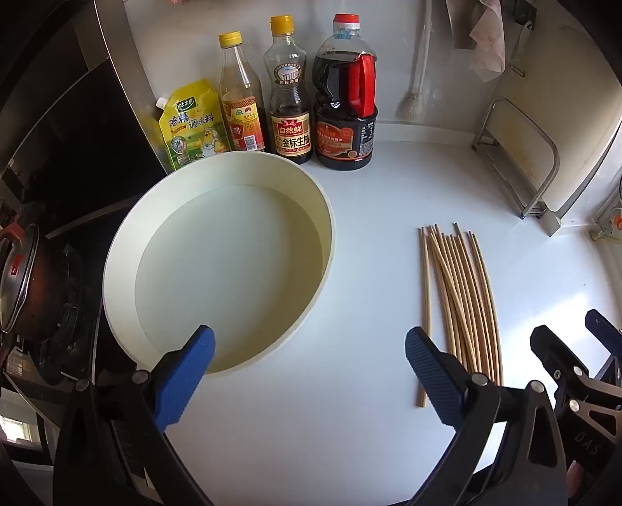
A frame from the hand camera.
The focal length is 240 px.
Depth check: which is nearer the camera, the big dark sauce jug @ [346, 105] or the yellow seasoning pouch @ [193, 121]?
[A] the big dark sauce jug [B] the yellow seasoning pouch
[A] the big dark sauce jug
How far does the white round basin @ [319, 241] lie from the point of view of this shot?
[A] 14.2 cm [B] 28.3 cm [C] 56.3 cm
[B] 28.3 cm
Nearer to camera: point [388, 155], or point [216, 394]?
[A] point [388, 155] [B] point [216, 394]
[B] point [216, 394]
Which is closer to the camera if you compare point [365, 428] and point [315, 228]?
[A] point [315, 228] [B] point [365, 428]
[B] point [365, 428]
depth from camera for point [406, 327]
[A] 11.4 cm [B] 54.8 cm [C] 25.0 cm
[C] 25.0 cm
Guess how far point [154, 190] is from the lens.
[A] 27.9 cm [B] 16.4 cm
[A] 27.9 cm
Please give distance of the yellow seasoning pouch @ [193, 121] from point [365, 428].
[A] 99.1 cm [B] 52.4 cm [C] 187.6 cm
[B] 52.4 cm
